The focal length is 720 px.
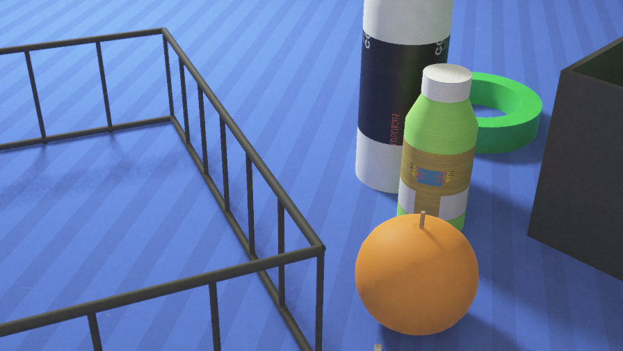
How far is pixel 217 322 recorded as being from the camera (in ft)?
1.09

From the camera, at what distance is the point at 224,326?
0.41m

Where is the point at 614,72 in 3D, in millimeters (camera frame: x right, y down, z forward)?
(201, -68, 480)

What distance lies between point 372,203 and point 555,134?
0.452 feet

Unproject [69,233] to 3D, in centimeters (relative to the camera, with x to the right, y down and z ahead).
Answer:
(-16.2, 3.9, 48.5)

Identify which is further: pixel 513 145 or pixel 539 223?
pixel 513 145

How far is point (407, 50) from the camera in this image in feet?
1.56

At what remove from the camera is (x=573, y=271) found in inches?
18.01

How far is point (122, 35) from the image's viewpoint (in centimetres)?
56.9

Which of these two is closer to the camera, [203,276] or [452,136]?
[203,276]

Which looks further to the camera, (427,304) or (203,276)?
(427,304)

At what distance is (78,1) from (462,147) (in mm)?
621

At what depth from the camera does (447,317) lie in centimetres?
38.0

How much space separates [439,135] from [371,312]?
0.395 feet

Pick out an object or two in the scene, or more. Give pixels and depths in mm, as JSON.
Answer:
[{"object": "bottle", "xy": [439, 146], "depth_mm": 448}]

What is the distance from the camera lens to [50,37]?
0.79m

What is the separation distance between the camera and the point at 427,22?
466mm
